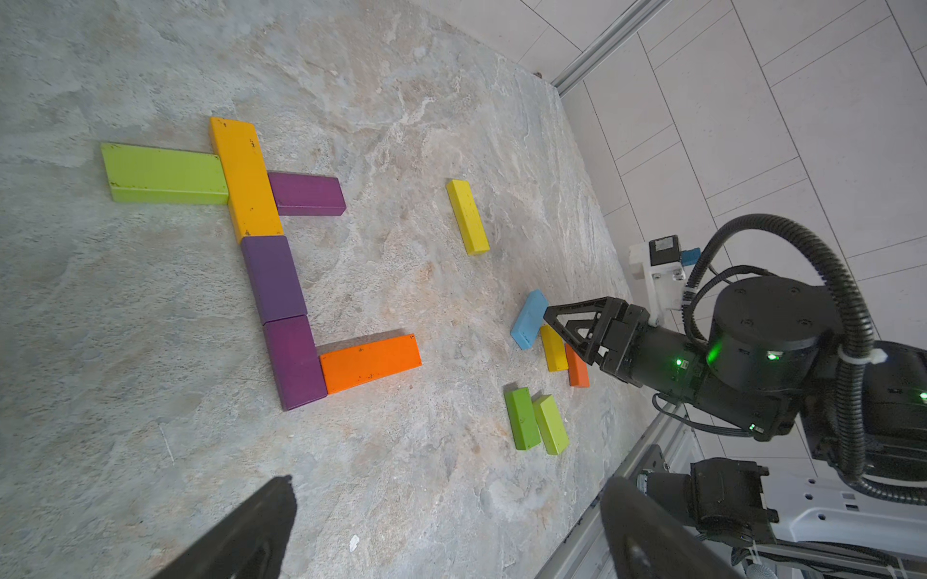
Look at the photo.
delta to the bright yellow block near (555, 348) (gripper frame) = 13.9 cm right; 15.6 cm down; 29.7 cm forward.
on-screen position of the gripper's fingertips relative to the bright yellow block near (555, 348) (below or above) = Below.
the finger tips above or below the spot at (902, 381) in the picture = Below.
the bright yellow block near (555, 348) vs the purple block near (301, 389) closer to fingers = The purple block.
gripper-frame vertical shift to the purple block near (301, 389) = 6.1 cm down.
